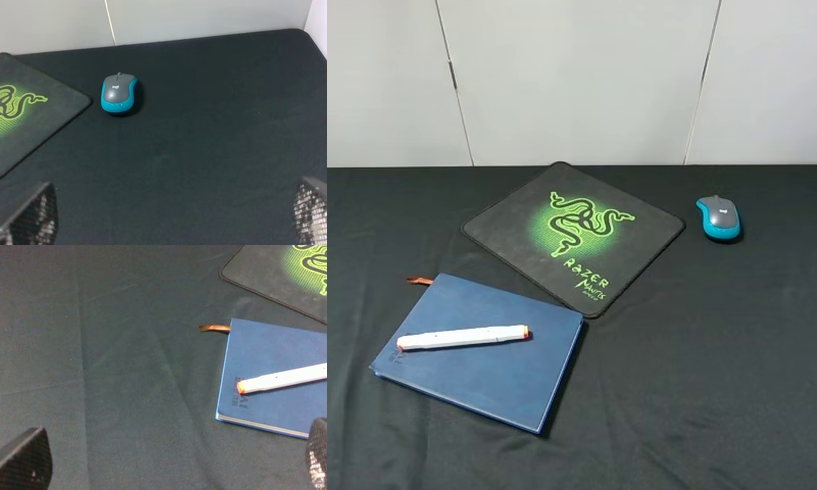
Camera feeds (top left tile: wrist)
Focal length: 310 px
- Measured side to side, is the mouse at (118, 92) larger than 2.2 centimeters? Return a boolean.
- True
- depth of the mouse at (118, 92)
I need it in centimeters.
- About 49.6 centimeters
